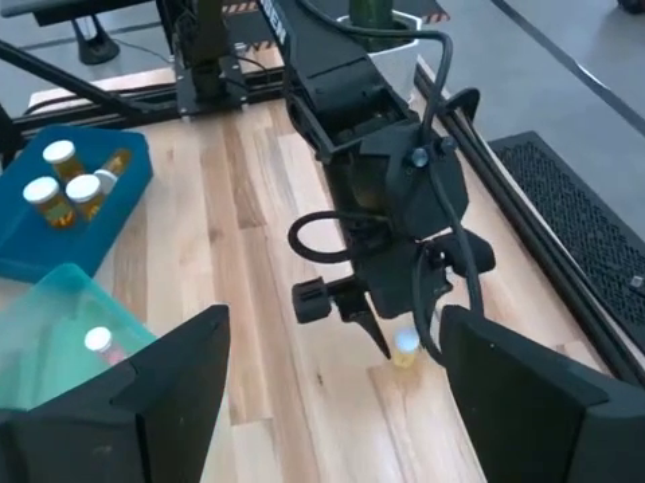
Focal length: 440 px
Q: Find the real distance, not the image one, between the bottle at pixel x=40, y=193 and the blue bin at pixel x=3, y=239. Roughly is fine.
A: 0.11 meters
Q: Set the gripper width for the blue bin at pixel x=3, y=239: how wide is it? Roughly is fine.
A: 0.27 meters
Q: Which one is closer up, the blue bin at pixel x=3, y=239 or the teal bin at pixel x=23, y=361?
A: The teal bin
